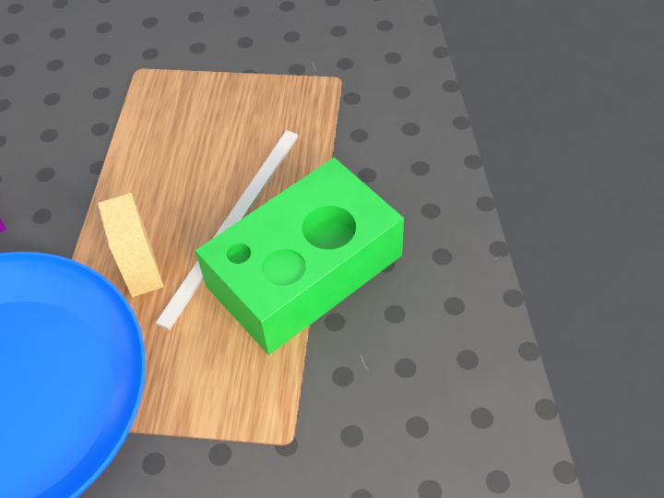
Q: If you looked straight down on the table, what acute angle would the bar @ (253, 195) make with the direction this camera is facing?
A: 29°.
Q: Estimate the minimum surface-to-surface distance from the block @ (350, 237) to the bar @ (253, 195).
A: 6 mm.
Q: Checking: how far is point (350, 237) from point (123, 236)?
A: 201 mm.
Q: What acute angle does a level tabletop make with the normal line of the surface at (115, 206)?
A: 90°.
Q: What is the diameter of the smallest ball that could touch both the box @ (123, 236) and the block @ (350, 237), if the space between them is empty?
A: 39 mm.
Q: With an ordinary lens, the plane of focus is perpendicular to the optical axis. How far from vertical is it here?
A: 55°.
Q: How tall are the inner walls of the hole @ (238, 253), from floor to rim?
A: 13 mm.
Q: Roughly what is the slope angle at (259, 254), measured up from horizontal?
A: 0°.
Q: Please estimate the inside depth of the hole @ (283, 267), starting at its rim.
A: 4 mm.
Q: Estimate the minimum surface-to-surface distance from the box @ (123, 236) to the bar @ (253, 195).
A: 15 mm.
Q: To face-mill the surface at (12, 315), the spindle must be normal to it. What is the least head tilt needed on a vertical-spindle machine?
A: 0°.
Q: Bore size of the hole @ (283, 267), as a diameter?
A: 37 mm.
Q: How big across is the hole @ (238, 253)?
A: 21 mm.
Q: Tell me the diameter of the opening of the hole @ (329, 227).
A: 48 mm.
